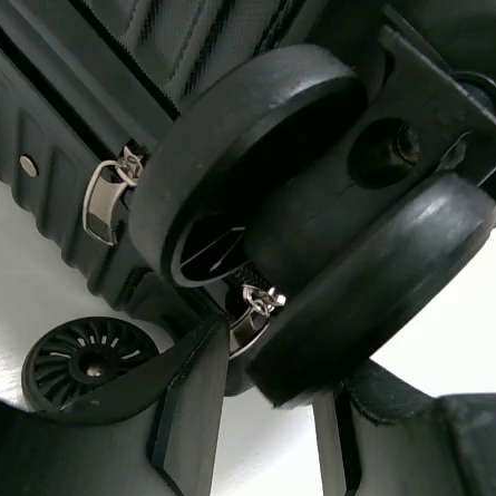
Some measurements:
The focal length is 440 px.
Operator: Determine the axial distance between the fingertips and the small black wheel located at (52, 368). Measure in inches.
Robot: 0.3 in
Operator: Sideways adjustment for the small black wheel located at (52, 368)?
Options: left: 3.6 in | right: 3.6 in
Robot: left: 3.6 in
